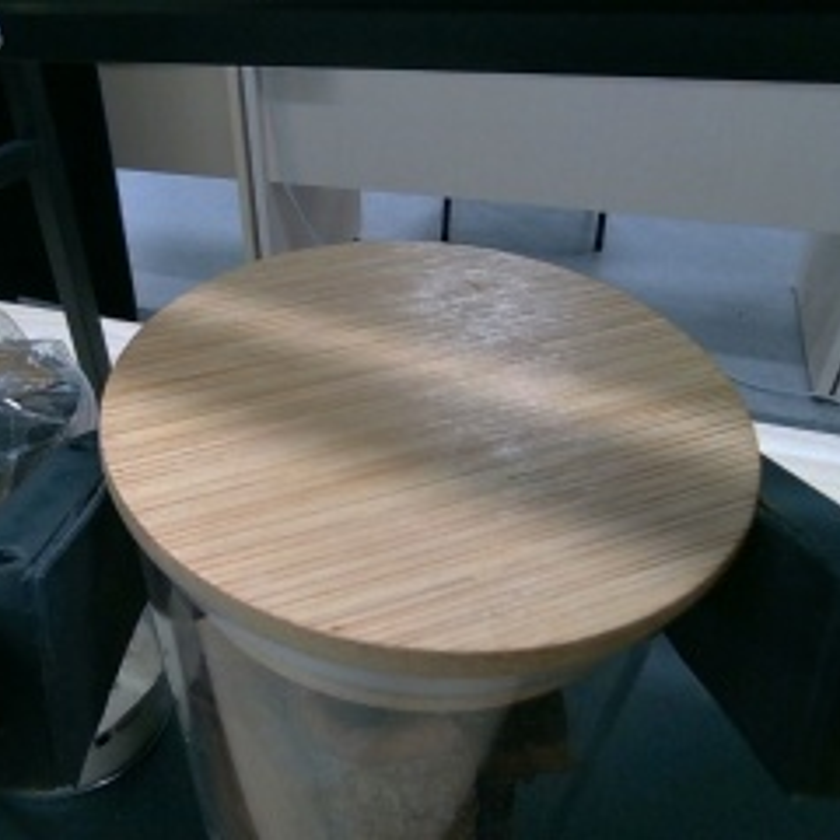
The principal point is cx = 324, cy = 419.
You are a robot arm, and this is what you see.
Q1. Estimate where the round wooden lid is relative to the camera in 3D, returning x, y, z in cm with axes x right, y up, z backward.
A1. 0.9, -0.1, -6.5

